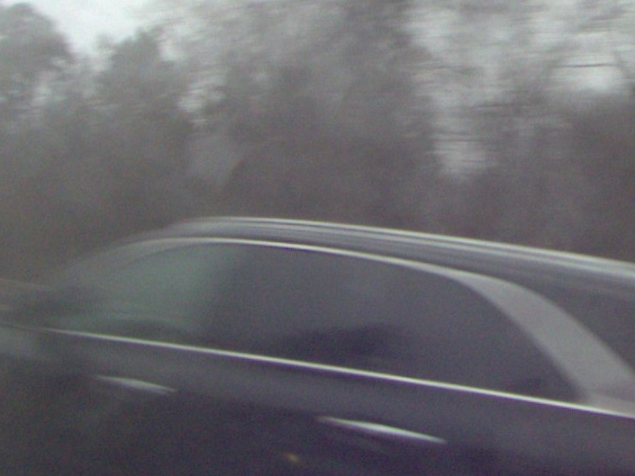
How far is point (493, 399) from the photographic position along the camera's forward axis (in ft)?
9.22

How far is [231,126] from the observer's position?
2379cm

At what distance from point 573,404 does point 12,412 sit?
7.12 ft

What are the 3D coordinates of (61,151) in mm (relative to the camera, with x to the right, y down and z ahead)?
(-5822, -1884, 21579)

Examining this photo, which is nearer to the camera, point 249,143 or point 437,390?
point 437,390

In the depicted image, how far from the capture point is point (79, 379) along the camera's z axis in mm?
3258

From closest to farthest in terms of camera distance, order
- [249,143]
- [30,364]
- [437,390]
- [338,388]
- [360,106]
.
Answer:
1. [437,390]
2. [338,388]
3. [30,364]
4. [249,143]
5. [360,106]

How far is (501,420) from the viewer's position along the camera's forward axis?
8.61 feet

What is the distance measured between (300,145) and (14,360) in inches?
746

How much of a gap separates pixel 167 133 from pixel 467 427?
59.6 feet

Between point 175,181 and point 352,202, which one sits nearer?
point 175,181

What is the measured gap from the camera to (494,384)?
9.57 feet

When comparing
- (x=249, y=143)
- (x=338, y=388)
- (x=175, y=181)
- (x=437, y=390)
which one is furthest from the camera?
(x=249, y=143)

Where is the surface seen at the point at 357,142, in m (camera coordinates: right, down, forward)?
(1.03, -2.25, 22.19)

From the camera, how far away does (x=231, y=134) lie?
77.3 feet

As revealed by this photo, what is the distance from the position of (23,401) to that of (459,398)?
1837 millimetres

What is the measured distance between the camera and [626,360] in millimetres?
3149

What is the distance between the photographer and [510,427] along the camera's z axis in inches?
102

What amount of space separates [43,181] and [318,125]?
6.86 meters

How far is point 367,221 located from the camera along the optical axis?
2555cm

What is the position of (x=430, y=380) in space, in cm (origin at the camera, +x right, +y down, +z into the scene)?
(34, 42, 265)

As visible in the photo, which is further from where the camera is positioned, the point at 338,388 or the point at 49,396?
the point at 49,396

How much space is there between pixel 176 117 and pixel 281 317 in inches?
715
